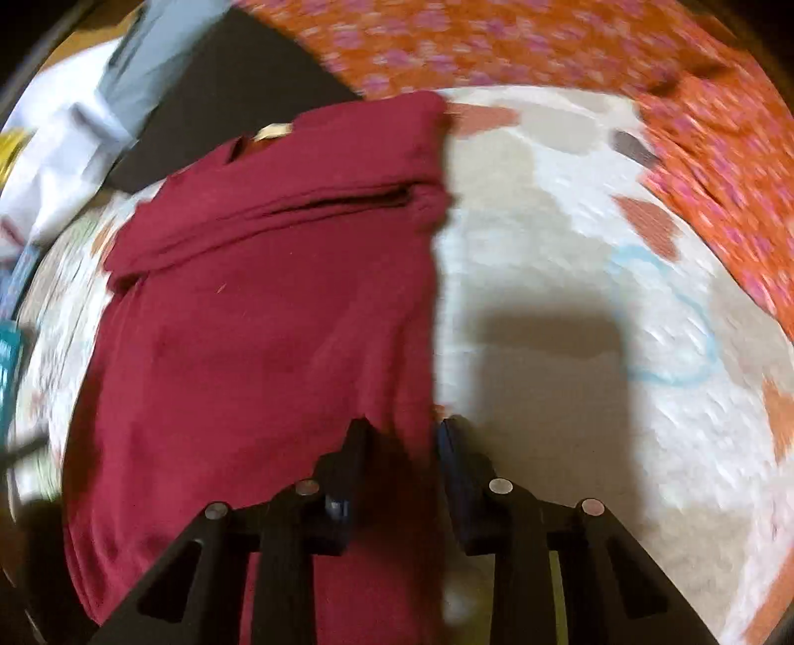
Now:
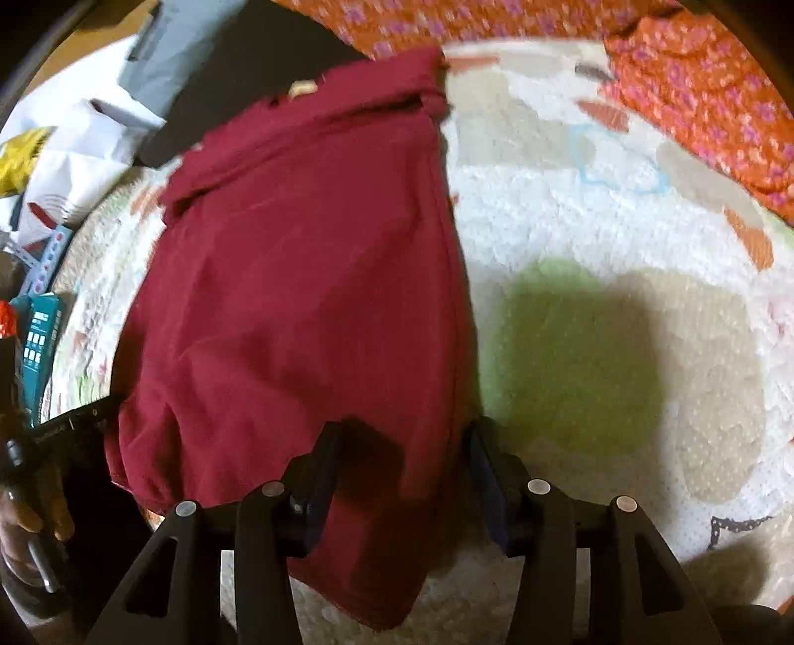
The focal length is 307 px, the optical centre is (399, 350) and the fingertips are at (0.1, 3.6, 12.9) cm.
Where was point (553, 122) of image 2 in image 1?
[591, 241]
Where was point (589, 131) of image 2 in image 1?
[636, 260]
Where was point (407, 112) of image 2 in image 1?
[392, 208]
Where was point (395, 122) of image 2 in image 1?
[376, 222]
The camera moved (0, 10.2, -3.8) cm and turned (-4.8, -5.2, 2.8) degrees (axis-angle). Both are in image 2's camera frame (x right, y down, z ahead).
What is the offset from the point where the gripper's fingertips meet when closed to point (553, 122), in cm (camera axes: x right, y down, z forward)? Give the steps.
In image 1: (591, 241)
Lens distortion: too large to triangulate
Depth ≈ 17.7 cm
Right of the camera ≈ 12.8 cm
Down from the camera ≈ -19.0 cm
Offset = (right, down, depth) - fingertips = (12.8, -19.0, 17.7) - (0.1, 3.6, 12.9) = (12.7, -22.6, 4.8) cm
Between the fingers? no
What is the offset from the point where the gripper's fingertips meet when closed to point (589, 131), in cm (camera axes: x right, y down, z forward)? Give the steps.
In image 1: (636, 260)
Lens distortion: too large to triangulate
Depth ≈ 16.6 cm
Right of the camera ≈ 15.7 cm
Down from the camera ≈ -18.1 cm
Offset = (right, down, depth) - fingertips = (15.7, -18.1, 16.6) - (0.1, 3.6, 12.9) = (15.6, -21.7, 3.7) cm
Between the fingers? no
